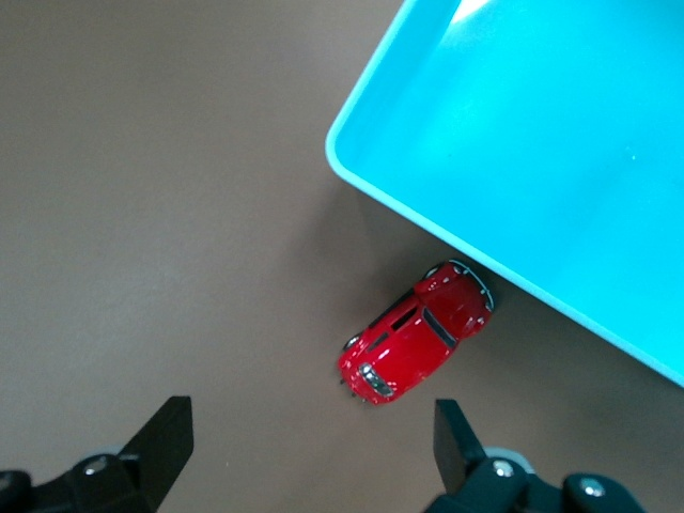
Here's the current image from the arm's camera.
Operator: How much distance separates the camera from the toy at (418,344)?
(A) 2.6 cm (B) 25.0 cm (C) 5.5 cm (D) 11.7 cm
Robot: B
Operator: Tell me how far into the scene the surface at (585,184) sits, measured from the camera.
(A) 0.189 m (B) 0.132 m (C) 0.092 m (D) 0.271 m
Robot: D
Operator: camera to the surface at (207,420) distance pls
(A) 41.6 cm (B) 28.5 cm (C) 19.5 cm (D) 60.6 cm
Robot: B
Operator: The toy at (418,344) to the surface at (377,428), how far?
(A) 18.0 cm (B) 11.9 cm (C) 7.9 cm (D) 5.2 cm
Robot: C
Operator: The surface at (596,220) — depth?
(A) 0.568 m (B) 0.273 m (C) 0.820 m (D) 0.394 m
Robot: B
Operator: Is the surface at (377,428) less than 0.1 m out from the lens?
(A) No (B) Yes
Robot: A
